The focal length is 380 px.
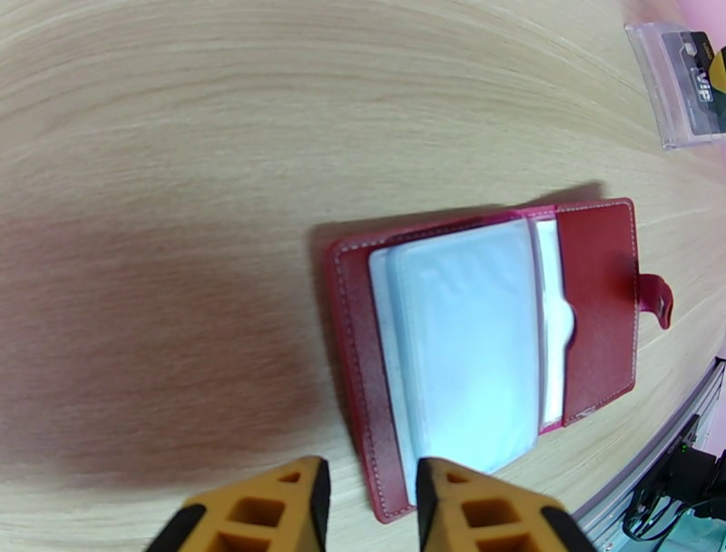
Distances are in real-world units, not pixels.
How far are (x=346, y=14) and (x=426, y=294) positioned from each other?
98 millimetres

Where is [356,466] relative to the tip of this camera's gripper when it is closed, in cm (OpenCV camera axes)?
(-0.6, 1.5, 3.1)

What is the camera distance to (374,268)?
109 millimetres

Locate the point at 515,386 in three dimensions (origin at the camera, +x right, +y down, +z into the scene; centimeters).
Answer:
(5.7, 3.9, 13.5)

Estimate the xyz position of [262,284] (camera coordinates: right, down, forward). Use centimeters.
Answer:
(-2.9, 0.0, 10.4)

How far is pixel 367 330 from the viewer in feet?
0.364

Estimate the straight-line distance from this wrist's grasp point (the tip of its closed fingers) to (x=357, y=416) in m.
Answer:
0.026

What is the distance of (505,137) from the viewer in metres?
0.135

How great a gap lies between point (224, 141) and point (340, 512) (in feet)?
0.425

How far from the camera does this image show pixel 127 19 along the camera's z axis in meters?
0.076

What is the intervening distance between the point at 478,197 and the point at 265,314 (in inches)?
3.30

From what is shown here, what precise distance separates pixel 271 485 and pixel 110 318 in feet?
0.205

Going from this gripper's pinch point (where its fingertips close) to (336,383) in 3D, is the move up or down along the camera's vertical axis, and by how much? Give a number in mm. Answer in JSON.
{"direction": "up", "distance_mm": 17}

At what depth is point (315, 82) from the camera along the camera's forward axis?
4.09 inches

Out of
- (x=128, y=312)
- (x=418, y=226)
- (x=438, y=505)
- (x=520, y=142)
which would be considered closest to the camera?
(x=438, y=505)

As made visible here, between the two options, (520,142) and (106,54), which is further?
(520,142)

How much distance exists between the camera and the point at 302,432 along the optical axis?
0.370 ft

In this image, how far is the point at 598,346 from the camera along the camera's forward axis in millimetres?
156

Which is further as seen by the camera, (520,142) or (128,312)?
(520,142)

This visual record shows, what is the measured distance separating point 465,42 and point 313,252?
0.104 m

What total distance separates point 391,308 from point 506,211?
0.063 meters

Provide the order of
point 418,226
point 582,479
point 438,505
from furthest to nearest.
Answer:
point 582,479 → point 418,226 → point 438,505

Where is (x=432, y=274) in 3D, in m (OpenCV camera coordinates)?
(0.020, -0.003, 0.114)

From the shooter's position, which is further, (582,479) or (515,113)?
(582,479)

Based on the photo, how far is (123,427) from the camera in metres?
0.089

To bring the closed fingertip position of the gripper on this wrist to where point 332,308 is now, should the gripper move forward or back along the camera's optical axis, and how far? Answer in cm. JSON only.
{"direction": "forward", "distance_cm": 2.0}

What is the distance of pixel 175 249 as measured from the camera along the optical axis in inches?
3.68
